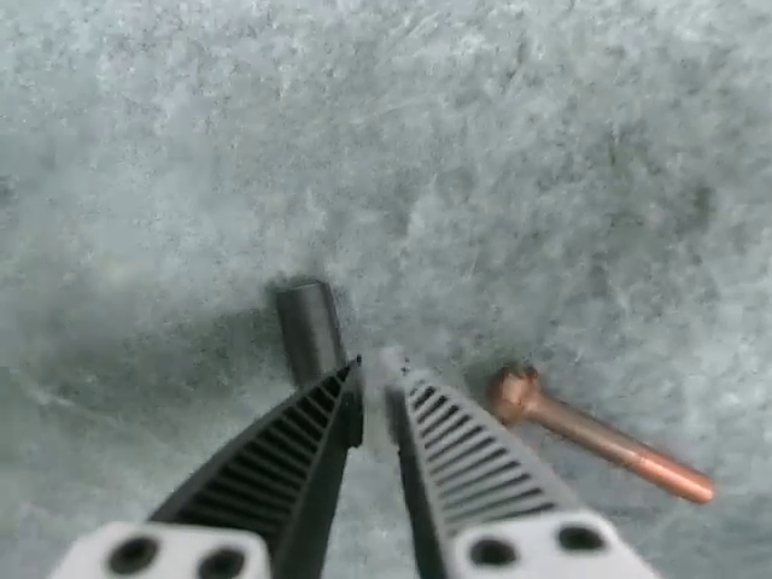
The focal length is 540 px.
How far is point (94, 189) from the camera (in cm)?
18.9
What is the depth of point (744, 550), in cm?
17.1
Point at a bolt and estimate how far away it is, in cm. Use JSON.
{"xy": [597, 434], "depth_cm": 17.0}
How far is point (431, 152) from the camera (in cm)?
18.4
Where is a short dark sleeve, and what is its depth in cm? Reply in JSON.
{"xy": [308, 327], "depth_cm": 16.9}
